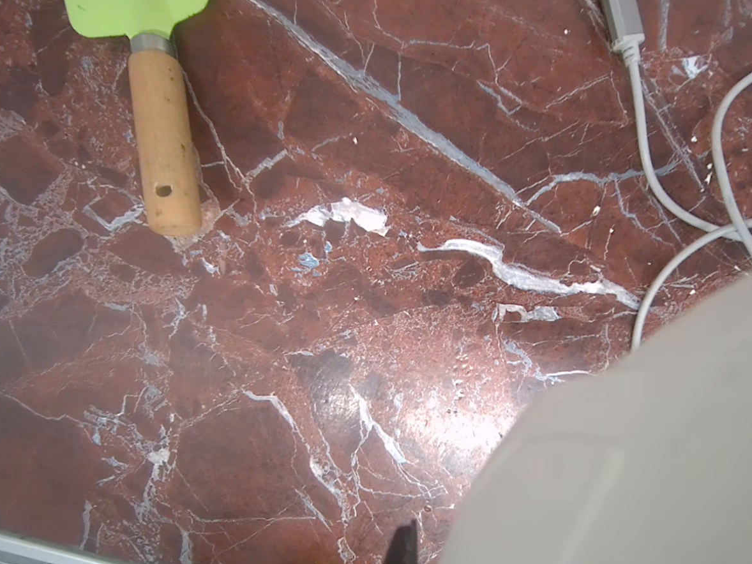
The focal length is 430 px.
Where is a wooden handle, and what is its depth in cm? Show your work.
Pixel: (157, 80)
Endpoints: (154, 49), (178, 235)
Size in the image = sqrt((178 - 154)^2 + (235 - 49)^2) = 188 px
Real size: about 8.4 cm
Depth = focal length * real size / size in the image = 430 * 8.4 / 188 = 19.2 cm
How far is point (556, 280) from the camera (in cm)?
23.7
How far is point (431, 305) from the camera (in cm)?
24.2
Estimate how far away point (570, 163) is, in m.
0.23
